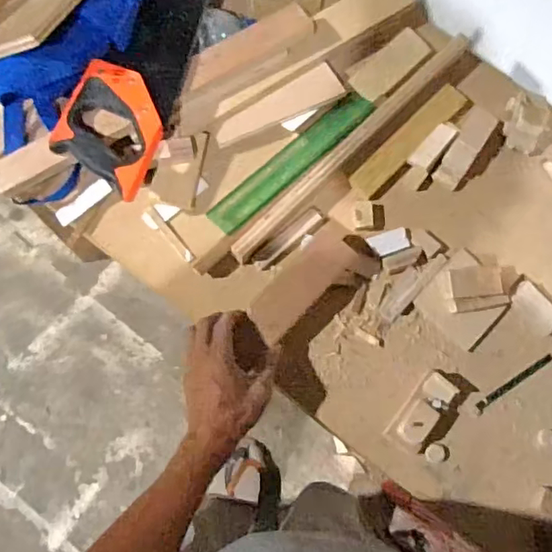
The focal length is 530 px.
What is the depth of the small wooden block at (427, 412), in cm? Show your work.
Endpoints: (445, 377), (402, 445)
Actual size ≈ 9.2 cm
Size in the image = √((445 − 402)² + (445 − 377)²) = 80 px
Depth = focal length × actual size ÷ size in the image = 530 × 9.2 ÷ 80 = 61.0 cm
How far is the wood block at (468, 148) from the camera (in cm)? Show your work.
Endpoints: (492, 115), (449, 190)
Actual size ≈ 11.2 cm
Size in the image = √((492 − 449)² + (190 − 115)²) = 86 px
Depth = focal length × actual size ÷ size in the image = 530 × 11.2 ÷ 86 = 69.0 cm
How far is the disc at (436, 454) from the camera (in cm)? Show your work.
Endpoints: (424, 453), (448, 453)
Actual size ≈ 2.8 cm
Size in the image = 448 − 424 = 24 px
Depth = focal length × actual size ÷ size in the image = 530 × 2.8 ÷ 24 = 61.8 cm
